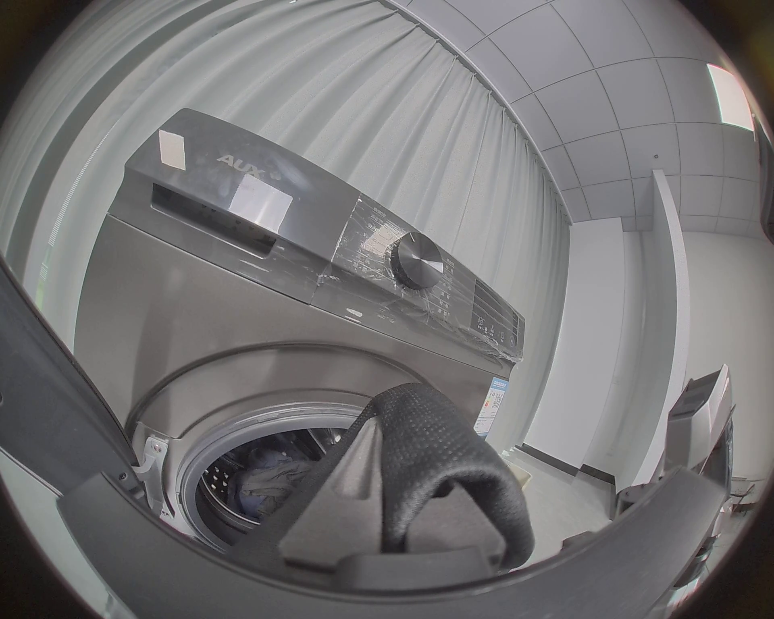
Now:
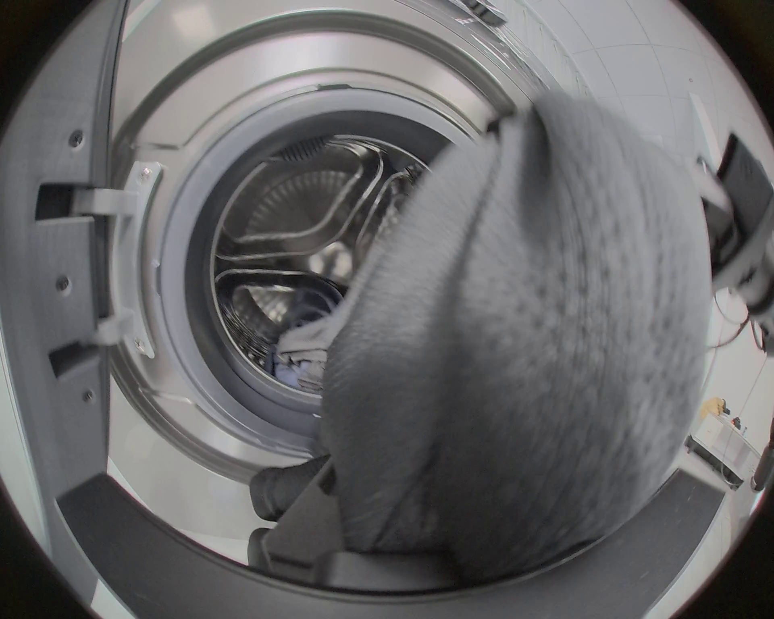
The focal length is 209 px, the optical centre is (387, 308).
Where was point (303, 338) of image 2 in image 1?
[260, 480]
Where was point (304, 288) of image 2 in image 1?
hidden
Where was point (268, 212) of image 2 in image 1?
hidden
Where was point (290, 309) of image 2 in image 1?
hidden
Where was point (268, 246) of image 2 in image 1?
hidden
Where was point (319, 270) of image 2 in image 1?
hidden
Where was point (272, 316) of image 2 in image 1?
hidden
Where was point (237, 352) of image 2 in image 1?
[217, 503]
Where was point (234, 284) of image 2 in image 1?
hidden
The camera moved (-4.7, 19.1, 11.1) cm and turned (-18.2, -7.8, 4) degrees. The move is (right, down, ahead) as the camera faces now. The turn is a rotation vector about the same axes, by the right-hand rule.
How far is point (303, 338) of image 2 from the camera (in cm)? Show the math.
Match in image 1: (260, 480)
Lens distortion: too large to triangulate
Estimated depth ≈ 29.7 cm
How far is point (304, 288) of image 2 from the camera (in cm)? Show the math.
Match in image 1: hidden, so can't triangulate
Estimated depth ≈ 41.6 cm
